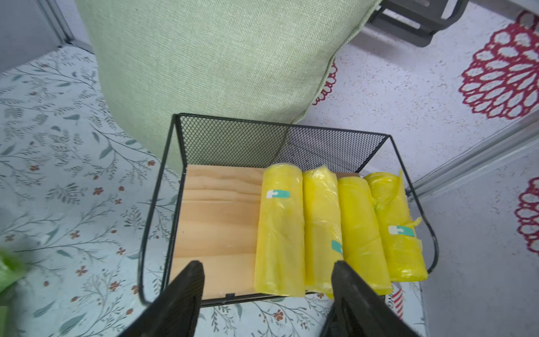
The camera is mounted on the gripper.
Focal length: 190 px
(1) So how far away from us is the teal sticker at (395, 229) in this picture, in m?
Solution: roughly 0.232 m
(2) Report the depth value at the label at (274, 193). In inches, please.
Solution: roughly 8.9 in
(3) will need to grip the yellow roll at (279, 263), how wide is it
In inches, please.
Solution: roughly 2.0 in
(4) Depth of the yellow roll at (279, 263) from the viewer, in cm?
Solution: roughly 18.4 cm
